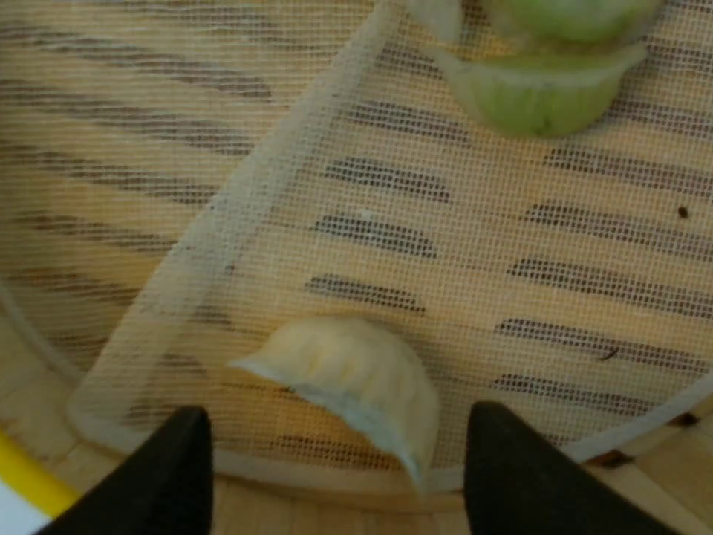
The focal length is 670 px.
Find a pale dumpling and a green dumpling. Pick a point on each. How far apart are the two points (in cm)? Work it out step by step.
Pale dumpling: pixel (354, 371), depth ≈ 16.1 cm
Green dumpling: pixel (532, 96), depth ≈ 14.2 cm
Offset across the image ≈ 7.1 cm
Depth offset = 16.1 - 14.2 = 1.9 cm
Straight-line distance = √(offset across the image² + depth offset²) = √(7.1² + 1.9²) = 7.3 cm
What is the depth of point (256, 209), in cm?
16.2
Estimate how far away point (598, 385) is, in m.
0.17
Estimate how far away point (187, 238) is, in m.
0.16
